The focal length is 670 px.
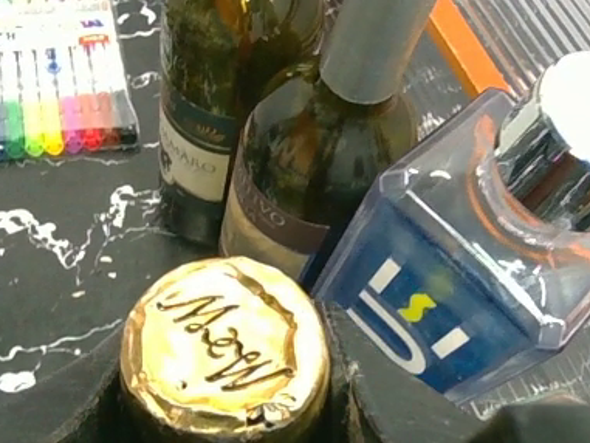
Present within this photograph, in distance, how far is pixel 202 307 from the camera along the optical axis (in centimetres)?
10.0

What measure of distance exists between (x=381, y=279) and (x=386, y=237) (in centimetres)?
1.7

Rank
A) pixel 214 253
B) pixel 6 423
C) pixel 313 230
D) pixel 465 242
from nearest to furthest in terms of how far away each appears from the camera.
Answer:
pixel 6 423 < pixel 465 242 < pixel 313 230 < pixel 214 253

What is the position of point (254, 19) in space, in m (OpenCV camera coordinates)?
(-0.017, -0.082, 0.275)

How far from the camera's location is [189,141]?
342 mm

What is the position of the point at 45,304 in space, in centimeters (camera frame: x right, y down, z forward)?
(-15.3, 5.1, 40.7)

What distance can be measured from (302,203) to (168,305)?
170mm

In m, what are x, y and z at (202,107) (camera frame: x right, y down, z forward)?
(-0.044, -0.053, 0.314)

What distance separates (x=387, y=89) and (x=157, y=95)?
0.967ft

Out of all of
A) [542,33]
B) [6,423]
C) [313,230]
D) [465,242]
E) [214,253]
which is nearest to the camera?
[6,423]

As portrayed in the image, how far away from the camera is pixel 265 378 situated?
3.71 inches

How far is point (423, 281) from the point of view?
172mm

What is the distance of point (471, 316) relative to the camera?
0.166m

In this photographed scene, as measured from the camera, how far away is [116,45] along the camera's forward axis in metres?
0.492

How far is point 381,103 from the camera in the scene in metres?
0.241

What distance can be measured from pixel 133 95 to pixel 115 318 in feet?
0.561

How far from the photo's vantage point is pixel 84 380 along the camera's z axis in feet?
0.308

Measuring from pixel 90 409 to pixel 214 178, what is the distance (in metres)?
0.286

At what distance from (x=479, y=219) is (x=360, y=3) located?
0.281 ft

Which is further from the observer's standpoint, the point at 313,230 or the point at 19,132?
the point at 19,132

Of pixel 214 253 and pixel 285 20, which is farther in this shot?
pixel 214 253

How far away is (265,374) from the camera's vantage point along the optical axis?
0.094 m

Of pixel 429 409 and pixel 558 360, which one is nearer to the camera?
pixel 429 409
